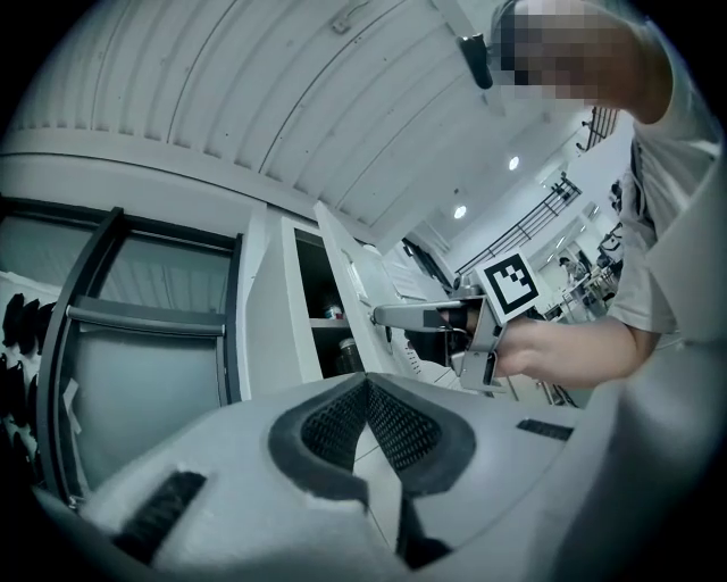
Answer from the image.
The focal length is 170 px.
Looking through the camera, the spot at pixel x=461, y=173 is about 1.25 m away.
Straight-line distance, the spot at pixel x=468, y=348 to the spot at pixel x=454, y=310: 0.05 m.
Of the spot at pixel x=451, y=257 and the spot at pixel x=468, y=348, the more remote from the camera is the spot at pixel x=451, y=257.
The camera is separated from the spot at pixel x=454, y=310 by 0.17 m.
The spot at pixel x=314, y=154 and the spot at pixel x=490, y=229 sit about 7.02 m from each other.
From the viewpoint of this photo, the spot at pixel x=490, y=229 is 5.50 m away.
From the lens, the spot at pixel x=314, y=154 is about 1.04 m away.
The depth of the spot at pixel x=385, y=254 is 1.95 m.
